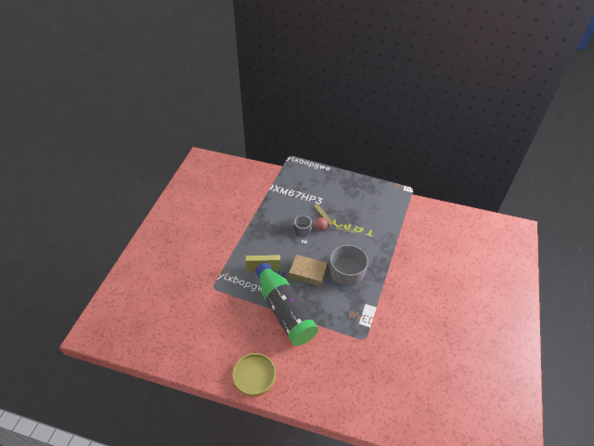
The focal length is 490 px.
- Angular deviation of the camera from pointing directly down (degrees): 41
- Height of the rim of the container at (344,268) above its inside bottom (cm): 3.7
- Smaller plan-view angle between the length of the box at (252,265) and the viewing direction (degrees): 87
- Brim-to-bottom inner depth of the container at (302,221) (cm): 2.3
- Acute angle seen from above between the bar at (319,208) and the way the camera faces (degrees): 31
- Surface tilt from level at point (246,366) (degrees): 1
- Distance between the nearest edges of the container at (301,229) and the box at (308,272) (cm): 5.8
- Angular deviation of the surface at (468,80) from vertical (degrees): 0
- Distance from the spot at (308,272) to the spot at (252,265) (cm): 10.6
